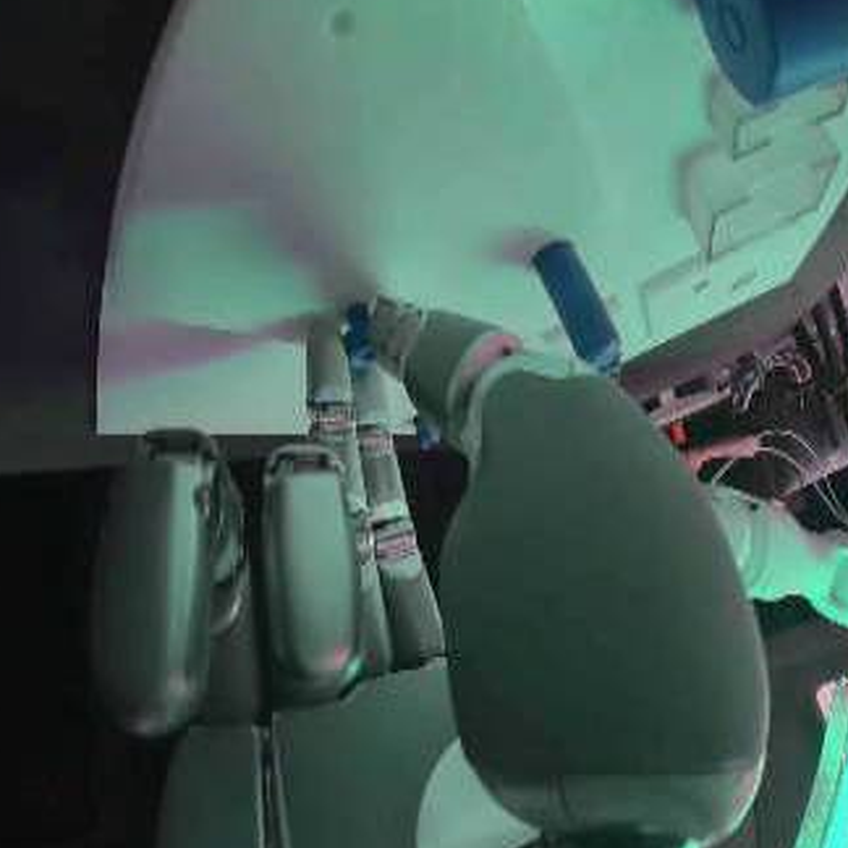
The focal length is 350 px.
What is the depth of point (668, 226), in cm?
14.1
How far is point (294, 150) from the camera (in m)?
0.068
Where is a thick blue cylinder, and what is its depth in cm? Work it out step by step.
Pixel: (590, 328)
Edges: (549, 244), (610, 371)
Span in the image = √((610 − 549)² + (371 − 244)²) = 141 px
True span ≈ 4.7 cm
Distance from the camera = focal length × true span ÷ span in the image = 350 × 4.7 ÷ 141 = 11.7 cm
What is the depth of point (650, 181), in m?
0.112
